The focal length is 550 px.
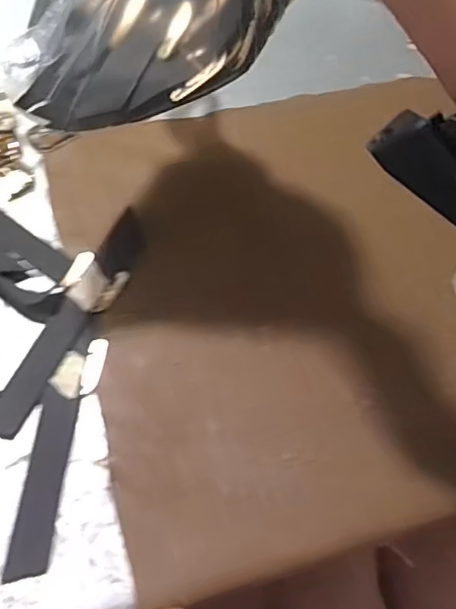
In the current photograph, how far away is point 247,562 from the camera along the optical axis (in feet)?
1.401

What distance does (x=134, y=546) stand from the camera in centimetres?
41.8

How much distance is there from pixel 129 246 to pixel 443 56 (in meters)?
0.331

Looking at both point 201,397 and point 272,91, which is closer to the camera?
point 201,397

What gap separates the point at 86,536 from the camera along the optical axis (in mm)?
416

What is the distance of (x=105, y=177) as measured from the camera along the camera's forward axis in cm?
57.3

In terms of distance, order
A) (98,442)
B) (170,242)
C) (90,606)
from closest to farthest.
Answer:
(90,606), (98,442), (170,242)

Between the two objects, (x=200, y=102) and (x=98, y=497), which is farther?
(x=200, y=102)

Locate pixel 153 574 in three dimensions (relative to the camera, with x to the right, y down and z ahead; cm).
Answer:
(-5.3, 17.9, 41.1)

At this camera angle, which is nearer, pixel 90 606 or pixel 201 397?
pixel 90 606

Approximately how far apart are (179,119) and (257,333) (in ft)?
0.902

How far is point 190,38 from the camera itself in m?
0.356

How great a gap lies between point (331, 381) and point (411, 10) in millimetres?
323

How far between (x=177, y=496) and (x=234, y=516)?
1.69 inches

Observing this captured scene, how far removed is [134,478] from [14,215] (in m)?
0.273

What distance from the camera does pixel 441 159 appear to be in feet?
0.912

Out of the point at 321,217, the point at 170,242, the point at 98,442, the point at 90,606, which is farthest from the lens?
the point at 321,217

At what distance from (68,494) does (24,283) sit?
0.607 feet

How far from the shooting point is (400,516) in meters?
0.452

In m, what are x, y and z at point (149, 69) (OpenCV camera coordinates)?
(-0.052, -0.157, 0.347)

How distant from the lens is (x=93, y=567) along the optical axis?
0.411 metres

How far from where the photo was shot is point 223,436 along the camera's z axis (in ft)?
1.524

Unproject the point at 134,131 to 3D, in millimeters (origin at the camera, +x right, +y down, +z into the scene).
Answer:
(-107, -200, 607)
